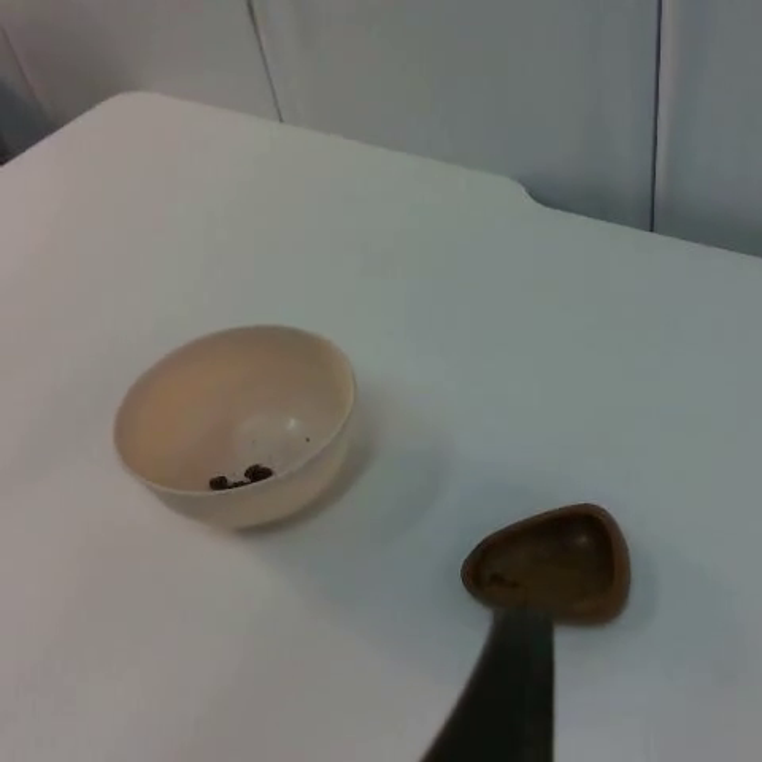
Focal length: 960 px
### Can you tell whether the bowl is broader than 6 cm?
yes

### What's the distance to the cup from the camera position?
around 55.6 cm

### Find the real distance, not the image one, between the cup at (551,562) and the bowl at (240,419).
around 24.5 cm

